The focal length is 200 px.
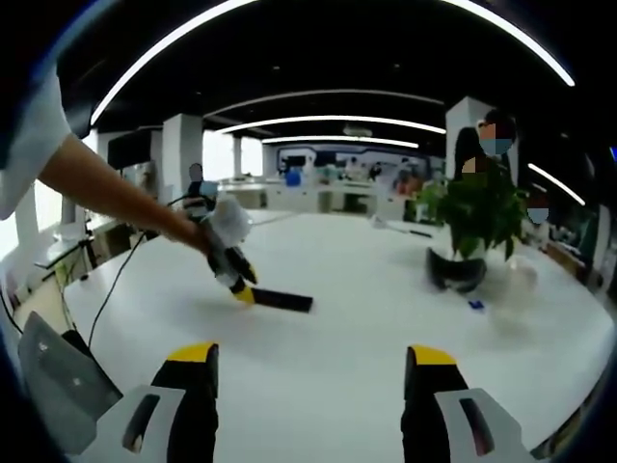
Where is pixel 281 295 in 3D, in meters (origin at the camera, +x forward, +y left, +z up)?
(0.397, 0.056, -0.091)

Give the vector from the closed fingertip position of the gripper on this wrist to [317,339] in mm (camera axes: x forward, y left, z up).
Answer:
(176, -2, -87)

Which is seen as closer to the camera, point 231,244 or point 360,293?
point 231,244

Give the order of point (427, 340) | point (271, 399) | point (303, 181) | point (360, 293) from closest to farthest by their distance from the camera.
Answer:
point (271, 399), point (427, 340), point (360, 293), point (303, 181)

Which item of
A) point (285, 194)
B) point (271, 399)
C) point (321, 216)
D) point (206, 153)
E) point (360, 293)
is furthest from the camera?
point (206, 153)

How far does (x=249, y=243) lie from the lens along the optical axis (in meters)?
0.71

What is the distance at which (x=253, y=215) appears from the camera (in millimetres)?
1138

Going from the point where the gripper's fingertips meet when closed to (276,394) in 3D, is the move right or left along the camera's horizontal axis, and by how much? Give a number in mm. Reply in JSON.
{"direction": "left", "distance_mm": 53}

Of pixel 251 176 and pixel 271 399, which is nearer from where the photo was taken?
pixel 271 399

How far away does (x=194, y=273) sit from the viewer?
0.49 metres

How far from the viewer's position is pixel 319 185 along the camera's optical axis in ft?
11.39

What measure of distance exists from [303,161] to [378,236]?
4.99 meters

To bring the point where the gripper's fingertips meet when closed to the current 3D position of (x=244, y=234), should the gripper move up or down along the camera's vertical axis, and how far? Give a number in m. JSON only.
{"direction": "up", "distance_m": 0.079}

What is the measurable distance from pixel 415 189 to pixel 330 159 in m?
3.20

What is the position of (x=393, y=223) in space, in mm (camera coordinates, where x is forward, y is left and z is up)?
(1025, -452, 142)

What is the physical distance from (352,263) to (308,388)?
1.284 feet

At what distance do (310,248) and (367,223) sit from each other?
18.30 inches

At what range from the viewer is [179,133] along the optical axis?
2886 mm

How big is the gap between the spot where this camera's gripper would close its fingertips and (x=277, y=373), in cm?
16.6

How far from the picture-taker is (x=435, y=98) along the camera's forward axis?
89.68 inches

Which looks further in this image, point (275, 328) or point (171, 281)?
point (171, 281)

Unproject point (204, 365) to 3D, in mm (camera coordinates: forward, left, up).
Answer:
(77, 50, -55)

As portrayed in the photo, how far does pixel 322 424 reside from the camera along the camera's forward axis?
16.6cm

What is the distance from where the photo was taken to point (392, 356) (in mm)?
260

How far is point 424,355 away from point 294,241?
0.66 meters

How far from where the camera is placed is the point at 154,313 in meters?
0.32

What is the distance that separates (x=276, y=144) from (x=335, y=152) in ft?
5.38
